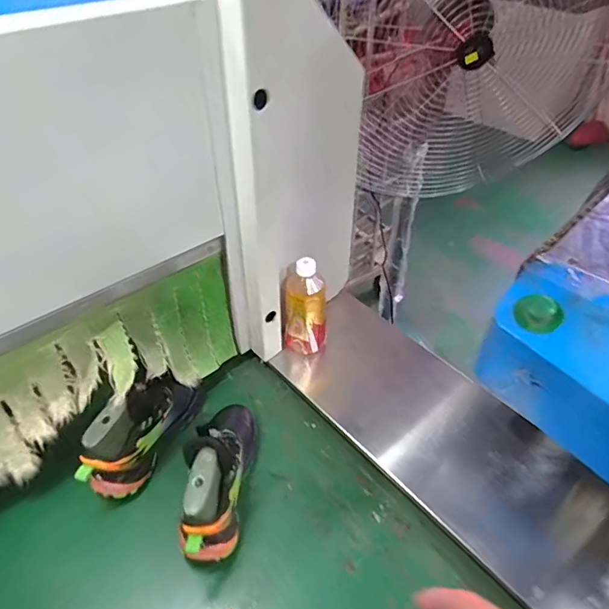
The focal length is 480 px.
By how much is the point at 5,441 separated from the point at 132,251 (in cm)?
37.9

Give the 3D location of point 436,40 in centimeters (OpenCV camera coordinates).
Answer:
(25.6, -50.9, 92.3)

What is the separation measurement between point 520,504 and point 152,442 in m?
0.527

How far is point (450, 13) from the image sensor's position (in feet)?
2.895

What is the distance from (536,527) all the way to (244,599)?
0.398 m

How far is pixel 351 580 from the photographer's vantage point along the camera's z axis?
24.05 inches

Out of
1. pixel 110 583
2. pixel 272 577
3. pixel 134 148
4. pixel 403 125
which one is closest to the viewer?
pixel 272 577

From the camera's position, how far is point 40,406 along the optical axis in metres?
0.629

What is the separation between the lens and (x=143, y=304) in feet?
2.184

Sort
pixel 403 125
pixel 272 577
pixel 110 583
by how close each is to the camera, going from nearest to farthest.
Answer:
pixel 272 577 < pixel 110 583 < pixel 403 125

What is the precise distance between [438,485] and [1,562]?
609 mm

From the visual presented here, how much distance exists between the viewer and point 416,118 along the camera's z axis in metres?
1.086

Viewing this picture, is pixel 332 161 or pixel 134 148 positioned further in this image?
pixel 134 148

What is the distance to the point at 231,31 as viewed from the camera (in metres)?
0.509

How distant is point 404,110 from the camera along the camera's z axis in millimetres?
1085

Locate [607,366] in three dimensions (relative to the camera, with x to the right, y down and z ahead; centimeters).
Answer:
(34.4, 7.0, 54.3)

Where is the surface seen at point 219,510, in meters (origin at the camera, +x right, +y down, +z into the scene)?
(-0.107, 0.259, 0.600)

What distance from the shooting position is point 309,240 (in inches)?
30.55

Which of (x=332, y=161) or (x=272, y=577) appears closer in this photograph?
(x=272, y=577)

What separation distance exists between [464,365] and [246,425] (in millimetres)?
1490

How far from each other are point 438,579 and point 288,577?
0.193 m

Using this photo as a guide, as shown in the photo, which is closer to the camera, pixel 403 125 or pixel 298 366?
pixel 298 366

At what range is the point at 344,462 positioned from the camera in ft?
2.382
